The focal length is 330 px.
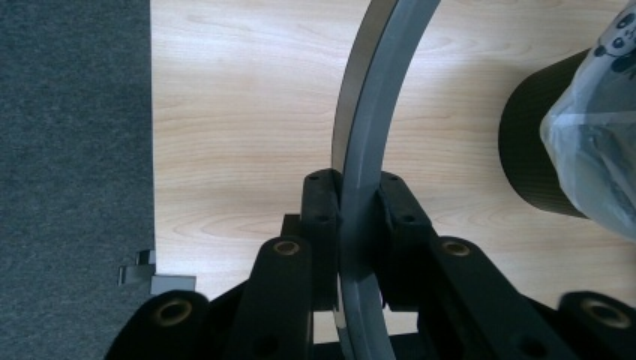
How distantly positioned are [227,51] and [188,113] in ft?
0.259

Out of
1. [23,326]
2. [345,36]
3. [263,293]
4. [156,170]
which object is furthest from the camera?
[23,326]

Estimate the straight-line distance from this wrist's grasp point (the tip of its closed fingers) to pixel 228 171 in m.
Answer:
0.266

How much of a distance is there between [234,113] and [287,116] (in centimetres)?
5.7

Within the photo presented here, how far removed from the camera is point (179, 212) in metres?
0.347

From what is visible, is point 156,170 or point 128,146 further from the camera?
point 128,146

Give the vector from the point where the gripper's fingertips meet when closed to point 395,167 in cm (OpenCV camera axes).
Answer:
(8.3, -2.4, 27.9)

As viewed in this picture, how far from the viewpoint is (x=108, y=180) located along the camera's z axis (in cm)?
89.4

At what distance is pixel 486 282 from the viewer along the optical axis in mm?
62

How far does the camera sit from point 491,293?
2.33 inches

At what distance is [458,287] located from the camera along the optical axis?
0.200 ft

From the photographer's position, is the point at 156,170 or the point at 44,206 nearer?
the point at 156,170

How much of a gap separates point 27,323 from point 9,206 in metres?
0.315

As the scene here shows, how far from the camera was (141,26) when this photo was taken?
898mm

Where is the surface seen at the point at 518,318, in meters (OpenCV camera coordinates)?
(0.033, 0.023, 0.053)

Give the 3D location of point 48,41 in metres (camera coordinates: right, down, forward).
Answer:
(-0.716, -0.371, 0.857)

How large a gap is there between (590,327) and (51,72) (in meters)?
1.149

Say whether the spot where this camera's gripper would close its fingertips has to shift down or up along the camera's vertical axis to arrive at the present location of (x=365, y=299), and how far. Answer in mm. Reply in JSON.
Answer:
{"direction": "down", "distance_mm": 26}

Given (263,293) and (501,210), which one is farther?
(501,210)

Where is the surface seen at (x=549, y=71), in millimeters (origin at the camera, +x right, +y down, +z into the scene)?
(270, -129, 378)

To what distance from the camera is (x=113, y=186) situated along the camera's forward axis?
2.943 ft

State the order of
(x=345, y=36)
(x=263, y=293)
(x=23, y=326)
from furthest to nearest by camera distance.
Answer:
(x=23, y=326) → (x=345, y=36) → (x=263, y=293)

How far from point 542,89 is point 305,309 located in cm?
42.3

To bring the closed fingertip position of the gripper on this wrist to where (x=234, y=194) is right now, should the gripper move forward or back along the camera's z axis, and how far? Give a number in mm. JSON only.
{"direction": "forward", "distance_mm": 244}

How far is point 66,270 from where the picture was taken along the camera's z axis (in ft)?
2.886

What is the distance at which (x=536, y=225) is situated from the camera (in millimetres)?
435

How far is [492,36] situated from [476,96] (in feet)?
0.265
